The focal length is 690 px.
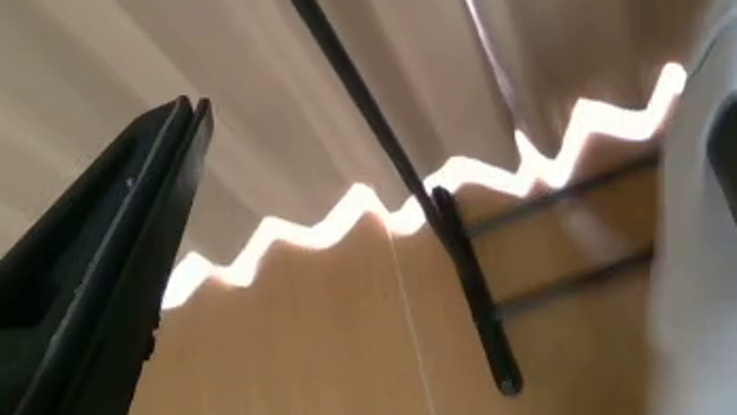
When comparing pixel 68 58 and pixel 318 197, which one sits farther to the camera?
pixel 318 197

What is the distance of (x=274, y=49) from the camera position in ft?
3.337

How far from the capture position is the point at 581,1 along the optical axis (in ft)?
3.235

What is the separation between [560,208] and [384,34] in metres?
0.486

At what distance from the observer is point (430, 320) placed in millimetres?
1283

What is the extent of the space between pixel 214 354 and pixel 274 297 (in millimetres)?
161

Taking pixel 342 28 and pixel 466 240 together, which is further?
pixel 466 240

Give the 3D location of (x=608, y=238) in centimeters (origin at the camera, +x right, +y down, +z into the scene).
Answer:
(42.3, 5.3, 120.8)

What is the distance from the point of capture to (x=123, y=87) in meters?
1.005

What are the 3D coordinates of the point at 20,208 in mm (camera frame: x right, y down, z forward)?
(-577, -1, 1169)

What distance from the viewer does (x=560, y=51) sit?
1.069 meters

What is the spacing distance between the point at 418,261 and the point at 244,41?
1.851 ft

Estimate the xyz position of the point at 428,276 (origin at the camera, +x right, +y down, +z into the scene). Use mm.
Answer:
(112, 128, 1322)

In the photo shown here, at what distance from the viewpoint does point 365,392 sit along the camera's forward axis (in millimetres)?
1271

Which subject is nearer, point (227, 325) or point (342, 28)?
point (342, 28)

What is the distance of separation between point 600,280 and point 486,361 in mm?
242

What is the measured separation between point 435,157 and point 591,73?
0.329 m

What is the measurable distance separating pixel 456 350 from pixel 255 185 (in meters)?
0.467

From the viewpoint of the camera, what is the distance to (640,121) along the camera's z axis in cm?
125.7

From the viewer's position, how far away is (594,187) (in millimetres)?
1258

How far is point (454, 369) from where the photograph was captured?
1.228 m
